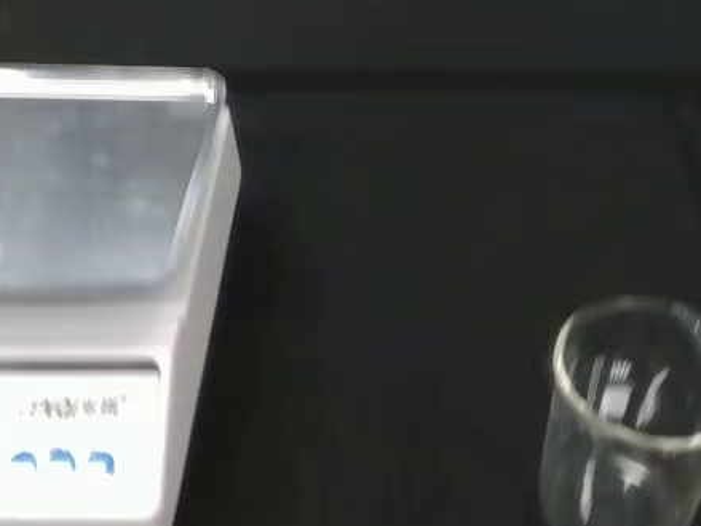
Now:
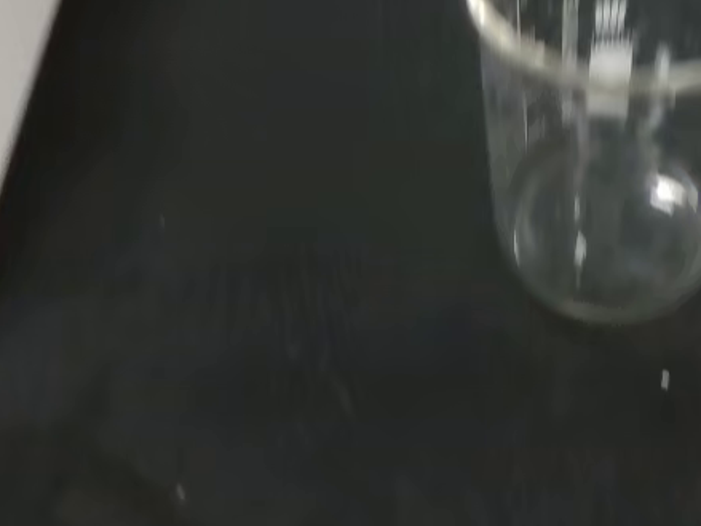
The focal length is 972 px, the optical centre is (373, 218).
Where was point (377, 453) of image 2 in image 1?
out of view
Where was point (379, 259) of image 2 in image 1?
[455, 513]
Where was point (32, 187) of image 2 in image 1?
[206, 438]
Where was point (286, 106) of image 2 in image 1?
[384, 392]
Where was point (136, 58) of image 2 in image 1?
[274, 344]
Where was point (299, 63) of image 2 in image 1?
[391, 359]
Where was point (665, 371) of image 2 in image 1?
out of view
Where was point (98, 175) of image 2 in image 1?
[253, 433]
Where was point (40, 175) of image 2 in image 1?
[212, 429]
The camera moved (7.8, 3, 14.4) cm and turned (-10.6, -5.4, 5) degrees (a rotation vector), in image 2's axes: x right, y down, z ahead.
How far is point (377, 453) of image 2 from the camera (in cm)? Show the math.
Match in image 1: out of view, so can't triangulate
Depth: about 24.0 cm
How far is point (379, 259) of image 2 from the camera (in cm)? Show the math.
Match in image 1: (455, 513)
Lens distortion: small
With the camera's turn undone = (455, 513) rotated by (10.6, 5.4, -5) degrees = (561, 316)
Disparity in x = 561 - 379 = 182 px
Pixels from centre = 561 - 373 = 188 px
Depth = (focal length * move right - pixels from centre * move ahead) / disparity = (972 * 7.8 - 188 * 14.4) / 182 = (7581.6 - 2707.2) / 182 = 4874.4 / 182 = 26.8 cm
